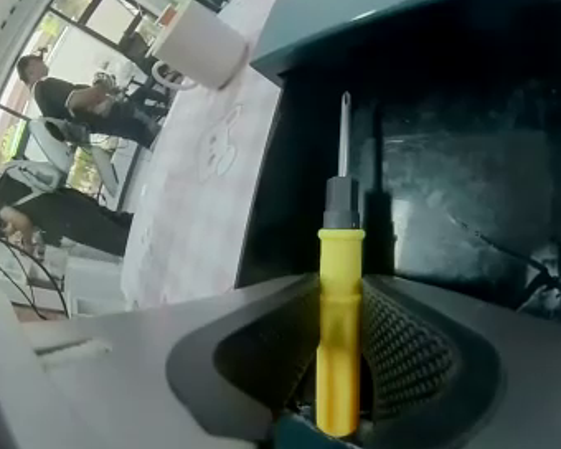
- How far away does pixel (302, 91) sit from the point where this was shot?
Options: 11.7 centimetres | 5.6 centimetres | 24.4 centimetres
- 11.7 centimetres
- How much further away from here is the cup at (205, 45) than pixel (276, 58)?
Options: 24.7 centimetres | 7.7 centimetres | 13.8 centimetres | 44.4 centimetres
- 13.8 centimetres
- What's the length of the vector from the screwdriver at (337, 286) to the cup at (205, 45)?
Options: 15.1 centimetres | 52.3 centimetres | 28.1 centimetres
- 28.1 centimetres
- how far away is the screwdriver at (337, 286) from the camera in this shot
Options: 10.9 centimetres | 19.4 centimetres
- 10.9 centimetres
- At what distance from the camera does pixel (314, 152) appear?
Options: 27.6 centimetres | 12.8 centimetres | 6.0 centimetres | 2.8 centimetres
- 12.8 centimetres
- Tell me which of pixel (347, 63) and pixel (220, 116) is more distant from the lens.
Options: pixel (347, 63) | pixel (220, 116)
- pixel (220, 116)
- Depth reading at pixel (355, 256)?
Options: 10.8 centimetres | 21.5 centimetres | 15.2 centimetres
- 10.8 centimetres
